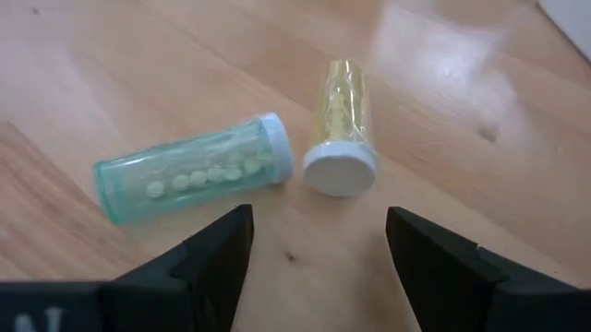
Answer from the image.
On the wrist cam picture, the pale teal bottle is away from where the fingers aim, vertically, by 0.02 meters up.
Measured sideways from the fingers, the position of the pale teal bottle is 0.04 meters left.
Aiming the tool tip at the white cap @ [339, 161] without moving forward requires 0.00 meters right and 0.02 meters up.
